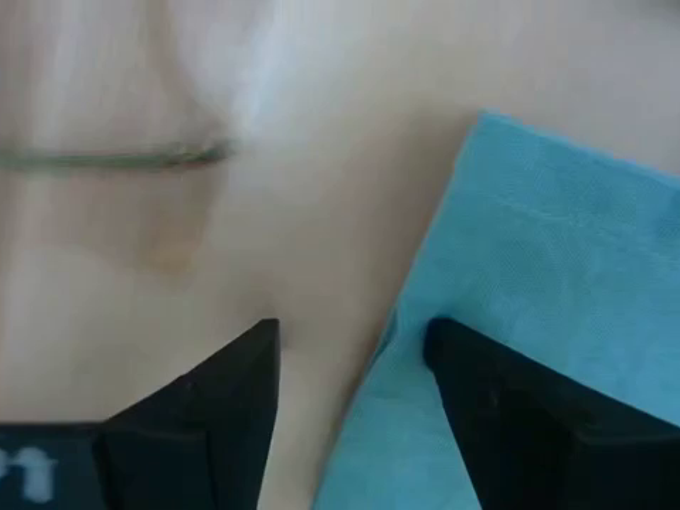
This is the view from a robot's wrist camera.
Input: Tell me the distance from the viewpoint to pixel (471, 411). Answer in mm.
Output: 87 millimeters.
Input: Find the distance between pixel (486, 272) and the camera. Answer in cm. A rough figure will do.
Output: 10 centimeters.
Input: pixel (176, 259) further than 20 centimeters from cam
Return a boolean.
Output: False
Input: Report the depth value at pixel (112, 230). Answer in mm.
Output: 100 millimeters.
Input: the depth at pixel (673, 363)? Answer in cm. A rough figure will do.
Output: 11 centimeters.
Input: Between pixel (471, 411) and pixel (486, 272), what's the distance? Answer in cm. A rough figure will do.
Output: 3 centimeters.
